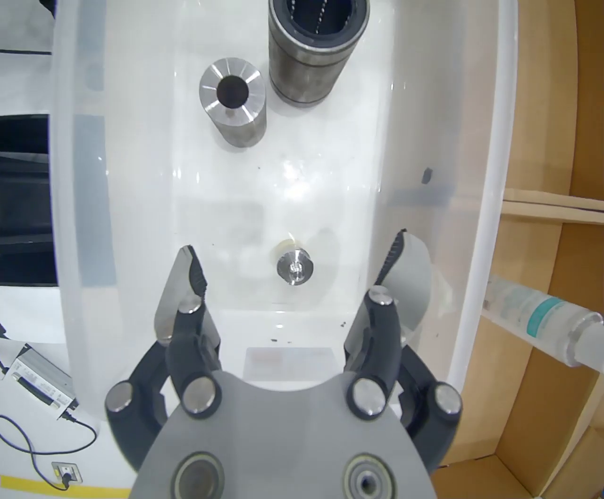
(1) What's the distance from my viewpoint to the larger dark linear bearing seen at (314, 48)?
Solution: Approximately 4.3 inches.
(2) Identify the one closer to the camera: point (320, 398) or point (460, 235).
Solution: That's point (320, 398).
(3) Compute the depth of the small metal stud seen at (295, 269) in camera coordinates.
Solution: I'd estimate 5.9 inches.
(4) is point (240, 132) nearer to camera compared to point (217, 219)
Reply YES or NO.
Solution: YES.
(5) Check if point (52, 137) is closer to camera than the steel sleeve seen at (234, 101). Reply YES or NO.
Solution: YES.
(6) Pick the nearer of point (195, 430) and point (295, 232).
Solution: Point (195, 430) is the nearer one.
